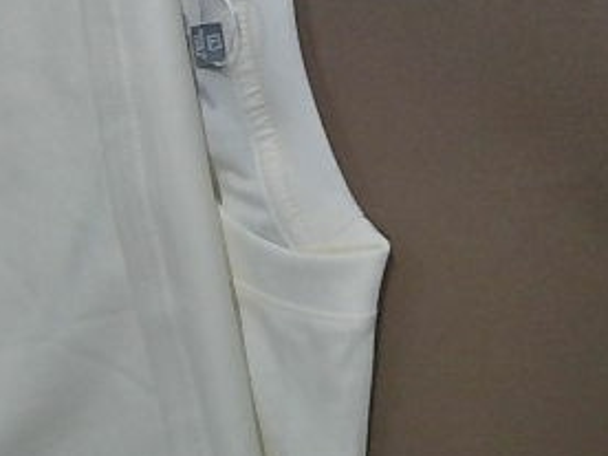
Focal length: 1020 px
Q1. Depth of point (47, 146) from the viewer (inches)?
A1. Roughly 15.4 in from the viewpoint.

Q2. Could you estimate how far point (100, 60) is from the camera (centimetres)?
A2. It's roughly 37.8 cm from the lens.

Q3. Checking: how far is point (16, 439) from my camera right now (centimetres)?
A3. Point (16, 439) sits about 41.1 cm away.

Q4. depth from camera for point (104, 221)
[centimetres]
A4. 38.4 cm.

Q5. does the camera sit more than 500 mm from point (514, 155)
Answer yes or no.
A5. No

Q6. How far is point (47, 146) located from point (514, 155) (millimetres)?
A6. Close to 179 mm.

